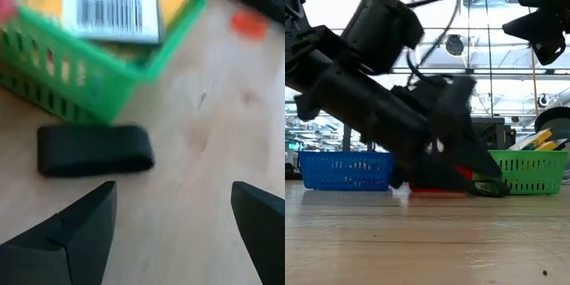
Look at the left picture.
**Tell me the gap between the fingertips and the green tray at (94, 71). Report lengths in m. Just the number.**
0.06

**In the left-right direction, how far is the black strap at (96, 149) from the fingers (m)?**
0.03 left

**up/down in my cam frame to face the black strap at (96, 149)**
up

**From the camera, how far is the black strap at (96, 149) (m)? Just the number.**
0.12

